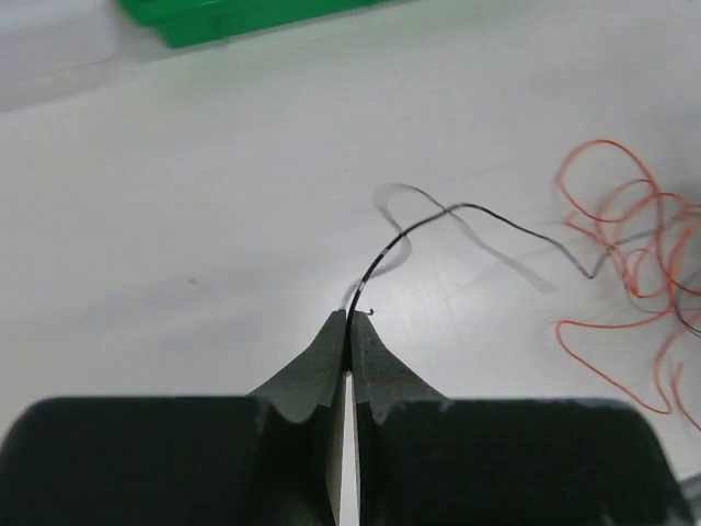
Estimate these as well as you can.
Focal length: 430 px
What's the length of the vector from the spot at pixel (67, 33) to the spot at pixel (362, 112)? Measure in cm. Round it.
About 21 centimetres.
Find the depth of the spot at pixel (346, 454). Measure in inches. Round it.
I'd say 3 inches.
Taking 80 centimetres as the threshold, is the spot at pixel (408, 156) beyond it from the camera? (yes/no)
No.
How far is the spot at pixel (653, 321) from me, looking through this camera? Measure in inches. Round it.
That's 14 inches.
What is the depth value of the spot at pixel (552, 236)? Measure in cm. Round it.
I'd estimate 36 centimetres.
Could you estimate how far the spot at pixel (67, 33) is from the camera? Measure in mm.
It's 282 millimetres away.
